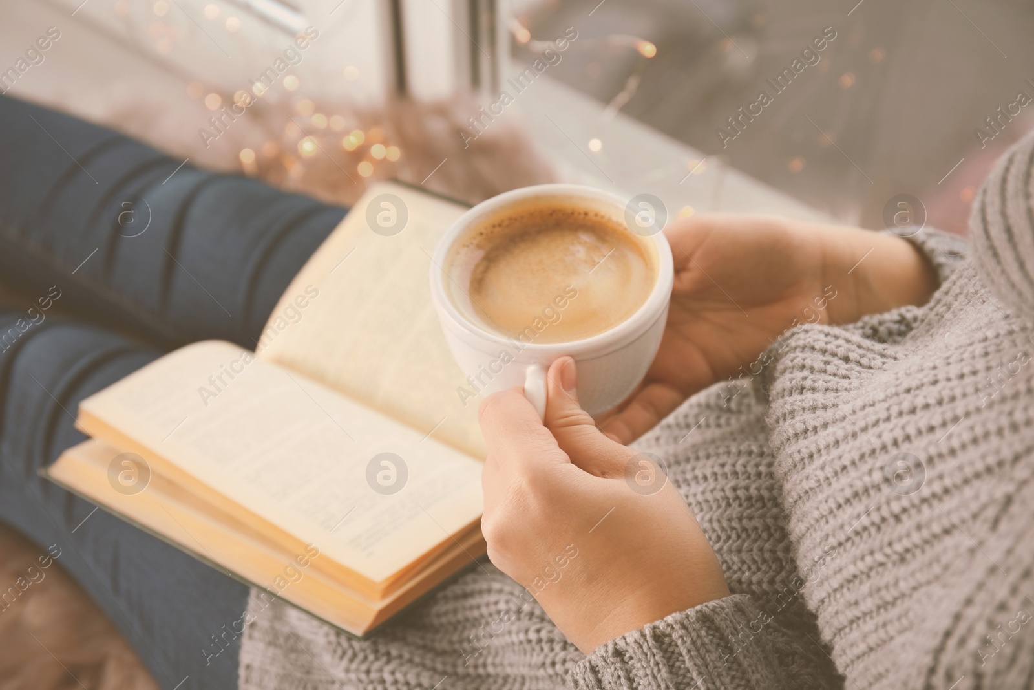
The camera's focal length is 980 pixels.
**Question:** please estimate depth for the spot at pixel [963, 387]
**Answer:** 0.334 m

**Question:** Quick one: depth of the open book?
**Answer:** 0.490 m

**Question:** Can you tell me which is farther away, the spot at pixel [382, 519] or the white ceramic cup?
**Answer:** the spot at pixel [382, 519]

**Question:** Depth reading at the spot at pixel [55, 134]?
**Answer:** 0.631 m

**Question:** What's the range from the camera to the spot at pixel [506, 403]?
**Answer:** 0.383 m

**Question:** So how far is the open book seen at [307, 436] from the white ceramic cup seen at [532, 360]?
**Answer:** 0.161 m

